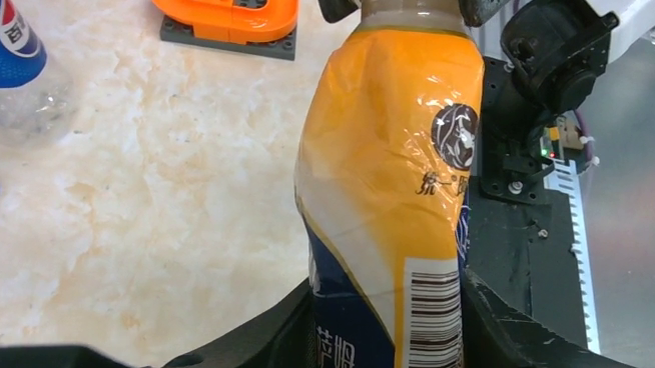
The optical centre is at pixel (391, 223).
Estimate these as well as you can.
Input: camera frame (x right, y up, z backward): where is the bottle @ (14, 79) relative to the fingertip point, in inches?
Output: (-9.8, 4.5, -5.3)
